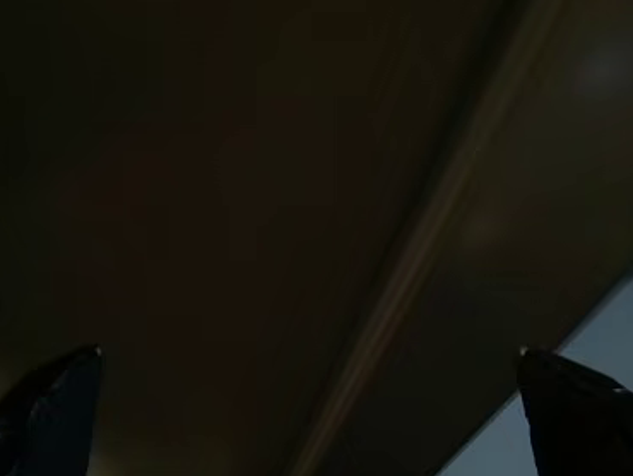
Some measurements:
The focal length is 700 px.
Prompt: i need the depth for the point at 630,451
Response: Roughly 8.1 centimetres.

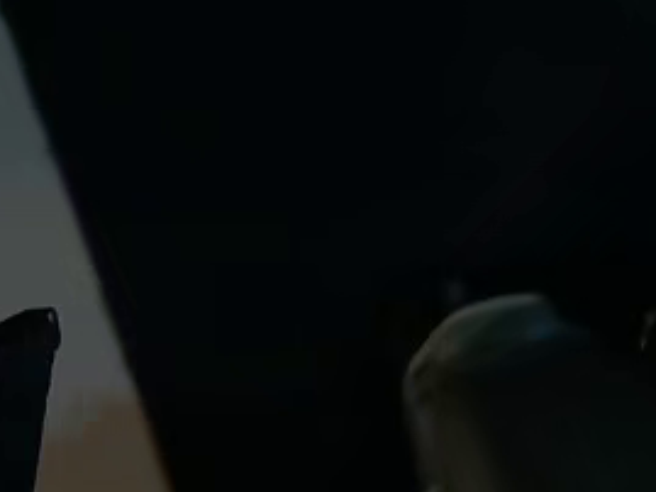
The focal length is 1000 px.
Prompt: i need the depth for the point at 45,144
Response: Roughly 61.0 centimetres.

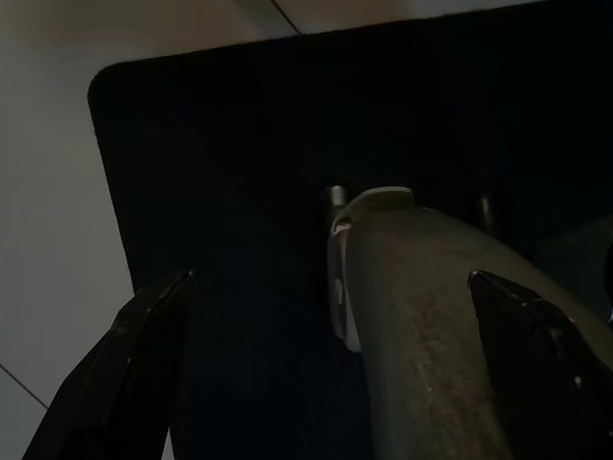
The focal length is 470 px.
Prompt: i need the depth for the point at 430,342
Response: Roughly 13.0 centimetres.

